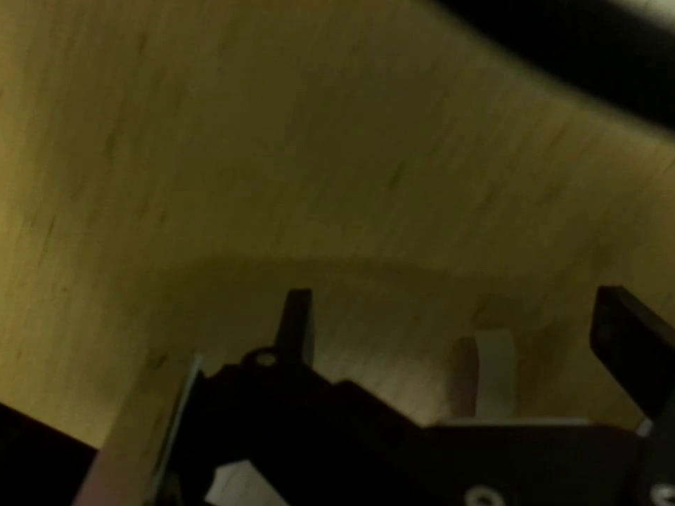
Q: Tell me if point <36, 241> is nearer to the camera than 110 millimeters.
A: No.
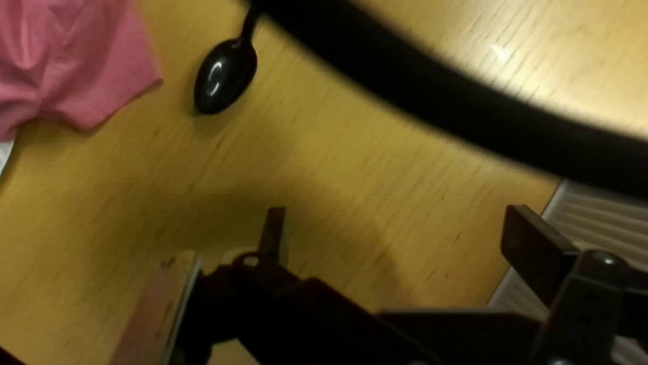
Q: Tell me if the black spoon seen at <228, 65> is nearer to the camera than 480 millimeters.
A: Yes.
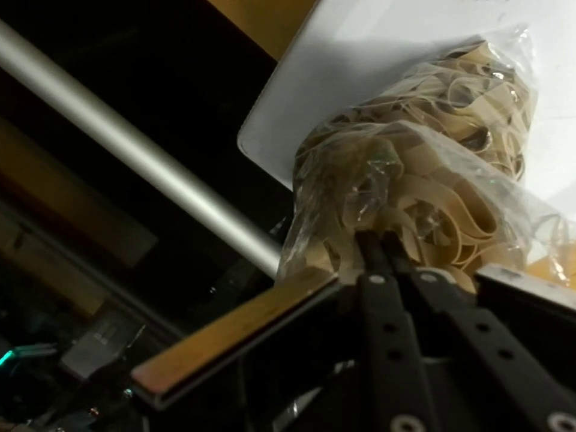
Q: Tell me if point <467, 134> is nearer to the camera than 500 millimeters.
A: Yes.
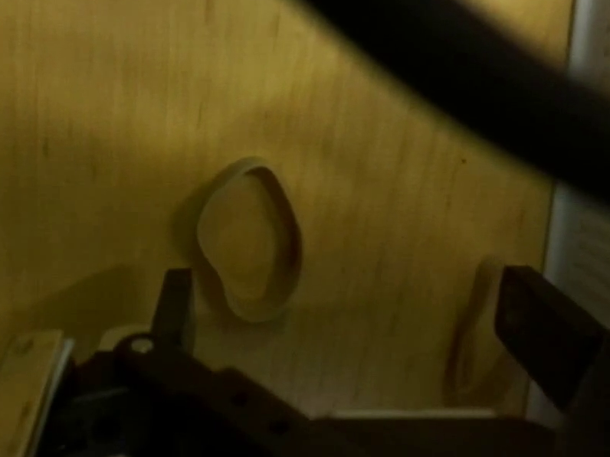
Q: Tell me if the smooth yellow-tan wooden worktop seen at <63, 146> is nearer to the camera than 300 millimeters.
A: Yes.
